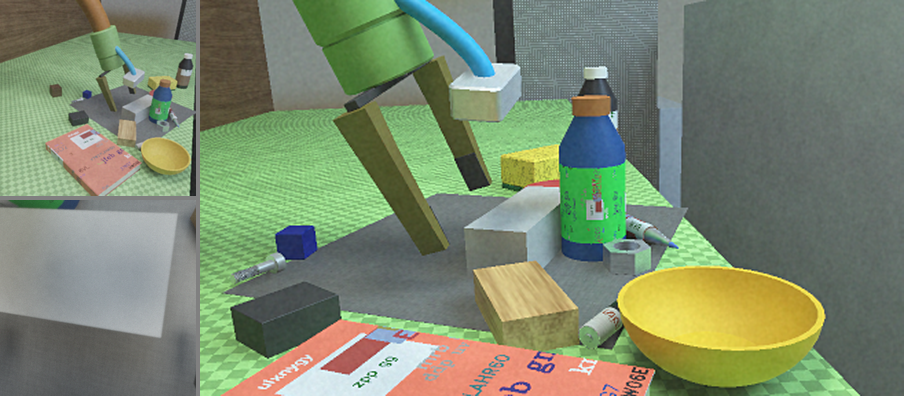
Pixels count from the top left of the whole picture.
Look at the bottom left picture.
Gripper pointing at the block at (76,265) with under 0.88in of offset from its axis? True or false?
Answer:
False.
